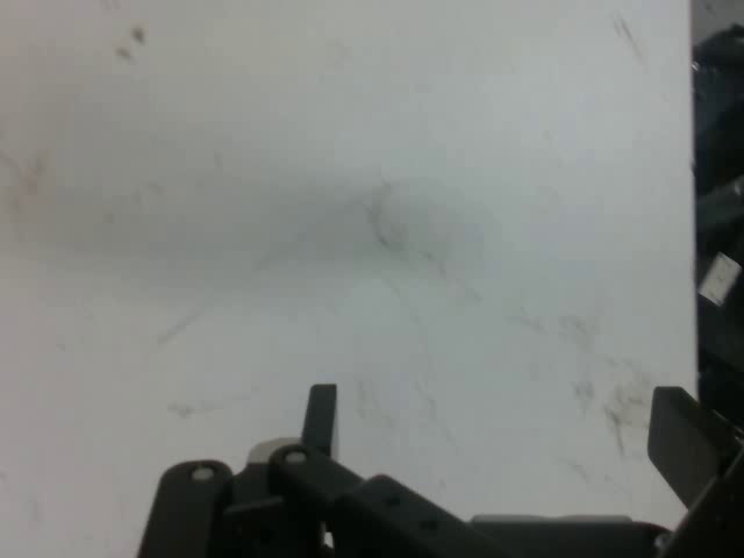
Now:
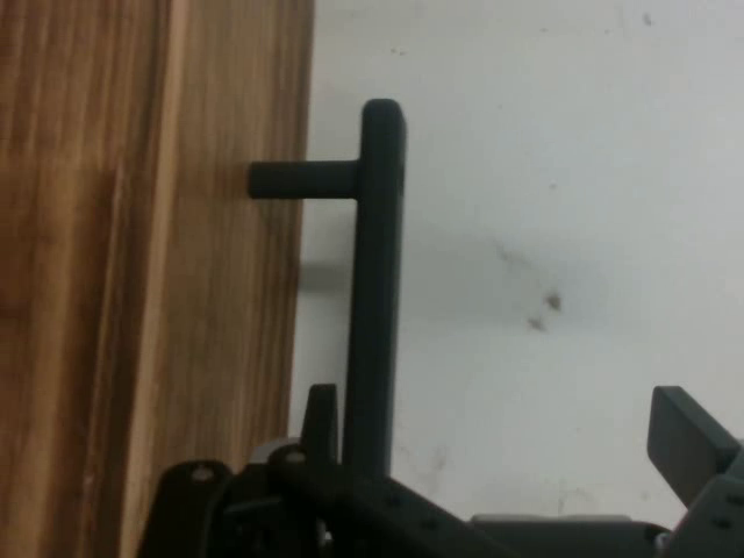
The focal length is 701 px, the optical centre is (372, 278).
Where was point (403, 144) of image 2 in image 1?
out of view
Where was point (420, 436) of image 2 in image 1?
[17, 158]
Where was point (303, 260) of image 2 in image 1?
out of view
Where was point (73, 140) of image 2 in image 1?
out of view
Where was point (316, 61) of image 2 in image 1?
out of view
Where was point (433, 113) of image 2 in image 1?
out of view
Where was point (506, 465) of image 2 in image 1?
[91, 178]
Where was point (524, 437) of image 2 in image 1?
[107, 155]
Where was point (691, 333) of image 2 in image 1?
[241, 73]
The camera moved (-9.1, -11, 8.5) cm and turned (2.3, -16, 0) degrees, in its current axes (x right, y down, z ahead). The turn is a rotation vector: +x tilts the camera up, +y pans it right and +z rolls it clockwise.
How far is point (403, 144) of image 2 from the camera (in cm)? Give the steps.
Match in image 1: out of view, so can't triangulate
Estimated depth ≈ 25.0 cm
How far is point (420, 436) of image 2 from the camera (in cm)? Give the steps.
Match in image 1: (17, 158)
Lens distortion: small
Corrected for the turn = (17, 158) rotated by (-2.3, 16, 0) degrees = (239, 197)
Parallax in y = 197 − 436 = -239 px
Pixels from centre = 197 − 278 = -81 px
Depth = (focal length × move down − pixels from centre × move ahead) / parallax = (701 × (-11) − (-81) × 8.5) / (-239) = (-7711 − (-688.5)) / (-239) = -7022.5 / (-239) = 29.4 cm
